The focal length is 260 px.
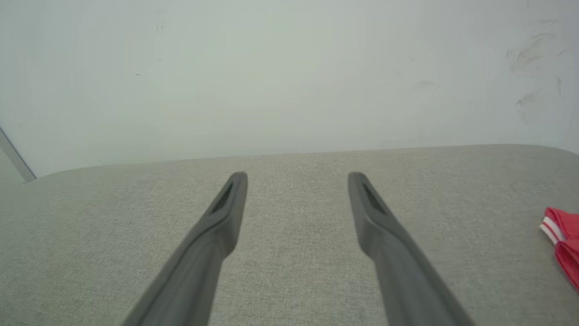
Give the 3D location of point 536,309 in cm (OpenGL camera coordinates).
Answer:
(18.6, -11.0, -17.7)

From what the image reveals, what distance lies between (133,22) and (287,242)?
0.599m

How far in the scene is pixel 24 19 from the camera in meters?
0.603

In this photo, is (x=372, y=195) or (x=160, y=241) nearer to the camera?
(x=372, y=195)

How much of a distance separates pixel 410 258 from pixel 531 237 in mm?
259

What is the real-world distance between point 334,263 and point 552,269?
0.607 feet

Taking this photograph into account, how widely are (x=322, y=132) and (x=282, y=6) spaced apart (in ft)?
0.904

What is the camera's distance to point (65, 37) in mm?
608

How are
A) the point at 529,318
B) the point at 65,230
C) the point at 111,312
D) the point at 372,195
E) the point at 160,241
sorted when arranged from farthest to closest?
the point at 65,230 > the point at 160,241 > the point at 111,312 > the point at 529,318 > the point at 372,195

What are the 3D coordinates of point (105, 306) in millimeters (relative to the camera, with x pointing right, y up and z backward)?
(-173, -135, -234)

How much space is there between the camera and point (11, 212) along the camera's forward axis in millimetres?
432

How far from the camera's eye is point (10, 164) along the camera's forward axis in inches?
32.73

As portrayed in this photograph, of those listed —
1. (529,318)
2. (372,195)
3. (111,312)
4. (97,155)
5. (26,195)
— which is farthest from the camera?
(97,155)

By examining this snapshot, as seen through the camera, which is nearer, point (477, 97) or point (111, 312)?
point (111, 312)

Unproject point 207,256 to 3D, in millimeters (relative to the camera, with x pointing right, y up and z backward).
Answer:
(-23, -26, -70)

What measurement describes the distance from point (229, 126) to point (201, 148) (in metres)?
0.115

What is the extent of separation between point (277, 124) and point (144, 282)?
0.439 meters

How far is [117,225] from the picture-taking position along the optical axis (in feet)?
1.110

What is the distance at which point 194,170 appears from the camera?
46.3 centimetres

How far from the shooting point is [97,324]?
22.1cm

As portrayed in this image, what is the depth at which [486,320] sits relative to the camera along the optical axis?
0.580 ft

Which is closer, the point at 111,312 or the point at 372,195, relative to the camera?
the point at 372,195

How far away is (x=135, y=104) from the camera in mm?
665
